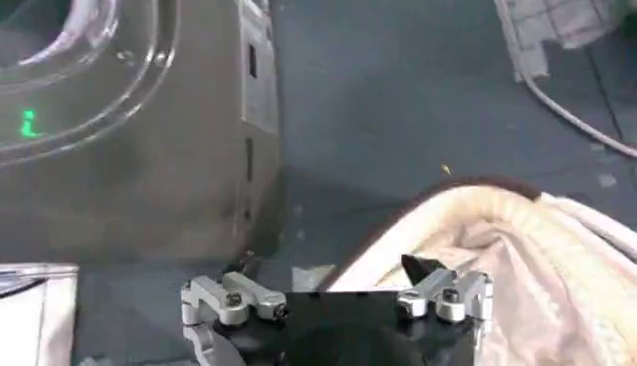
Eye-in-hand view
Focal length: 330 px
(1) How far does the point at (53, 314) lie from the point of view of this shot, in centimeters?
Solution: 85.2 cm
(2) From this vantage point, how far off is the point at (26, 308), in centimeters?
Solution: 84.8 cm
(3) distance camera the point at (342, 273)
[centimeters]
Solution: 41.5 cm
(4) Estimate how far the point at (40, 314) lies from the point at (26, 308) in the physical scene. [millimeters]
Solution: 37 mm
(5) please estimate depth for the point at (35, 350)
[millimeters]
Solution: 839 mm
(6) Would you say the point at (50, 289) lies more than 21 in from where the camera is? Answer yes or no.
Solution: Yes
